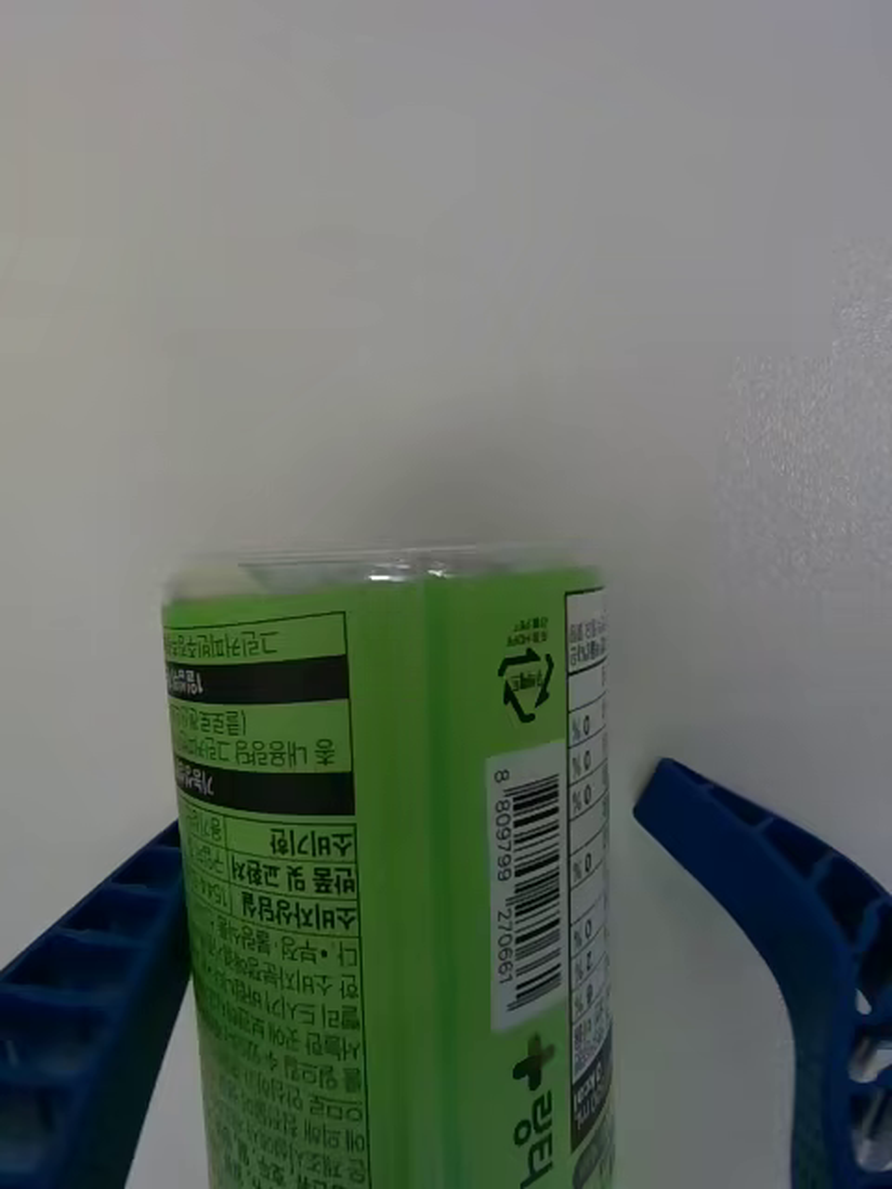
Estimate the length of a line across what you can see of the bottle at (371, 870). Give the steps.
Actual size ≈ 5.7 cm
Opposite edges: (184, 873), (608, 867)
Size in pixels = sqrt((608 - 184)^2 + (873 - 867)^2) = 424 px
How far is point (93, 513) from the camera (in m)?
0.17
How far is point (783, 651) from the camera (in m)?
0.12
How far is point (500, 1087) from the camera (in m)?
0.09
